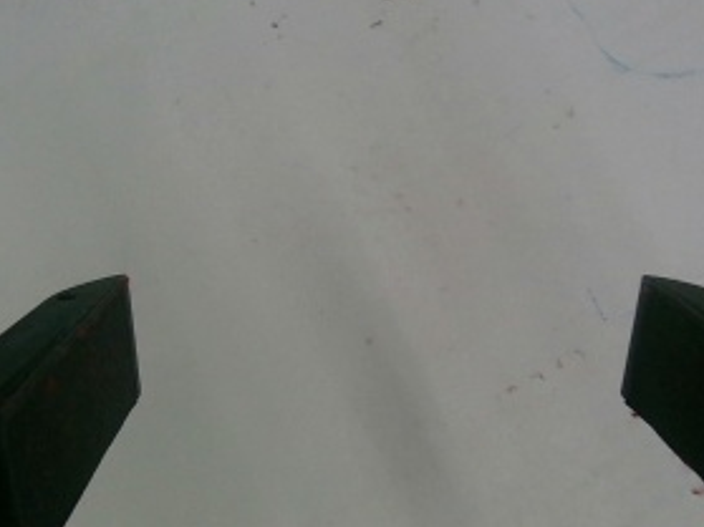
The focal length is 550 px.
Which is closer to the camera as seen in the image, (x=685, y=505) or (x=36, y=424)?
(x=36, y=424)

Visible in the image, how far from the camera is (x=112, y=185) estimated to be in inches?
8.47

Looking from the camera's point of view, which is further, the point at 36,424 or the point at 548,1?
the point at 548,1

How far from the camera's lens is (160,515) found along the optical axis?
8.05 inches

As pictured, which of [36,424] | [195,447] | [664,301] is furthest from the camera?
[195,447]

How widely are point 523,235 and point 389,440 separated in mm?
94

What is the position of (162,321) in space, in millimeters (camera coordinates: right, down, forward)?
(-74, 23, 211)

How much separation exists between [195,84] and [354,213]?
0.273 feet

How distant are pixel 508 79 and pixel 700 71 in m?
0.08

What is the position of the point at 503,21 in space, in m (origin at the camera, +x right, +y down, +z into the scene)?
(0.061, -0.098, 0.225)

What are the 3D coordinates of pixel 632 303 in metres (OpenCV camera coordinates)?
(0.108, 0.016, 0.216)

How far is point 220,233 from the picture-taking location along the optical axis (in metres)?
0.21

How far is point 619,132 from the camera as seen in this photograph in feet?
0.73

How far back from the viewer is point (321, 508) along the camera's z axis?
0.21 m

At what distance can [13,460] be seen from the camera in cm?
5.9

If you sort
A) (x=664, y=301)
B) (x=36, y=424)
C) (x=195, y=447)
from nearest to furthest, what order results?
(x=36, y=424) < (x=664, y=301) < (x=195, y=447)

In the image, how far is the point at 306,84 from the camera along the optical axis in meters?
0.22

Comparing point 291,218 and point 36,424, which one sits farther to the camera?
point 291,218

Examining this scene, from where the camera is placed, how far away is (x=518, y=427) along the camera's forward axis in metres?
0.21

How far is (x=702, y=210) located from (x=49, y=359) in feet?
0.77

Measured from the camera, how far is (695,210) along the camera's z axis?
0.720 ft

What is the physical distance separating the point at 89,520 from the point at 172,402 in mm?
55

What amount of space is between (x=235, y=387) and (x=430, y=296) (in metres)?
0.08
